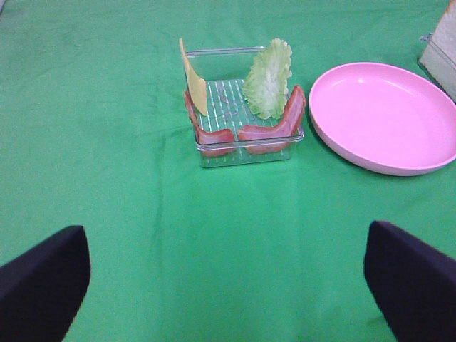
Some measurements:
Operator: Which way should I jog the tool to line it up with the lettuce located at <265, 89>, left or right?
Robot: It's right for the lettuce located at <265, 89>.
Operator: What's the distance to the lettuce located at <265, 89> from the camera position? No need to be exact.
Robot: Roughly 49 cm from the viewpoint.
